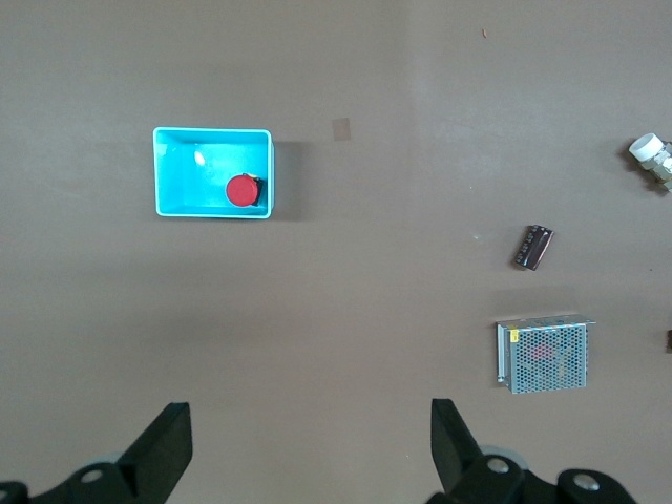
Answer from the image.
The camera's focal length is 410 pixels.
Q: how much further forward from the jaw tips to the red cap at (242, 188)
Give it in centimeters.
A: 34.2 centimeters
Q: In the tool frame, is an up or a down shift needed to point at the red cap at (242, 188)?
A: up
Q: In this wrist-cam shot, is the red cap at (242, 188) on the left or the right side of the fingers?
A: left
